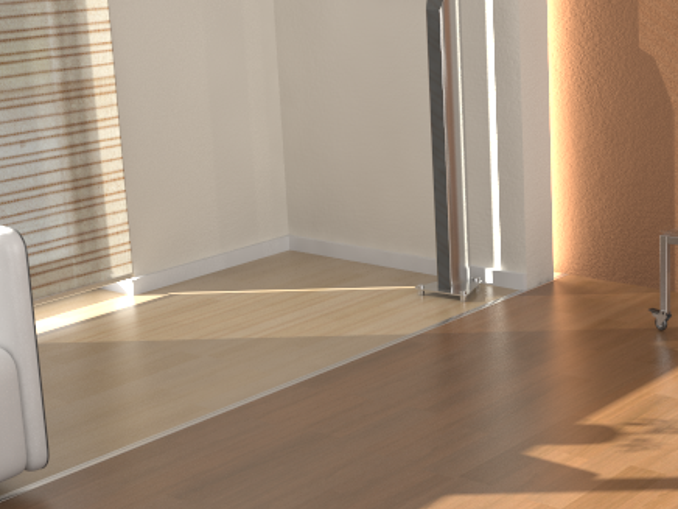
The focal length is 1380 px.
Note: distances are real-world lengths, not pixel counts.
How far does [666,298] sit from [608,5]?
111 centimetres

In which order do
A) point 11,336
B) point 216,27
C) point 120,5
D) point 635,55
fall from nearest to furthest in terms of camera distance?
1. point 11,336
2. point 635,55
3. point 120,5
4. point 216,27

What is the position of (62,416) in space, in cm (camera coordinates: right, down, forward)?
(-77, 45, 404)

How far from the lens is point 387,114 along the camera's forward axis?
5.29 metres

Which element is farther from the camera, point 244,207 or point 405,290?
point 244,207

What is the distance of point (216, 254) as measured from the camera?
5554 mm

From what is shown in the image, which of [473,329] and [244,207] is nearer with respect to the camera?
[473,329]

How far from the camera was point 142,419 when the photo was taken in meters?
3.97

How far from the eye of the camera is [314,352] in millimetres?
4450

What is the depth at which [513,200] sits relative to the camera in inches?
195

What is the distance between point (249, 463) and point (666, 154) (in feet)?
6.54

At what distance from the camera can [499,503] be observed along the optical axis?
10.6 ft

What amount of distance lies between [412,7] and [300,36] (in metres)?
0.61

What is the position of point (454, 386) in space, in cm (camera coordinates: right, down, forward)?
(34, 39, 405)

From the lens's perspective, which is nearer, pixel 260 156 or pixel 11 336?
pixel 11 336

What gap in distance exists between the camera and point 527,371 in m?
4.13

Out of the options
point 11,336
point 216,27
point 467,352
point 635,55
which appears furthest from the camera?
point 216,27

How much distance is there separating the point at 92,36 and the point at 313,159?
42.1 inches

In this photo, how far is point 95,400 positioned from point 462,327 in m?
1.21

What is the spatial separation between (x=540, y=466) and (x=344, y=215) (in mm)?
2295

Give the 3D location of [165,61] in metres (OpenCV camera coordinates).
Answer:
(-0.64, -0.72, 5.24)

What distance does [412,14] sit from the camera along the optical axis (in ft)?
16.7

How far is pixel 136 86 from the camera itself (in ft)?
16.9
